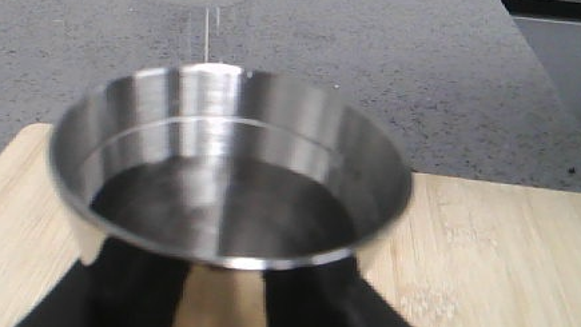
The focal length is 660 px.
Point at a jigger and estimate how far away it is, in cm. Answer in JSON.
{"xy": [214, 180], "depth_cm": 10.6}
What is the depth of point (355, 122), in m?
0.097
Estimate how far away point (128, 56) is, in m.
0.446
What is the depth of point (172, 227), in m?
0.104
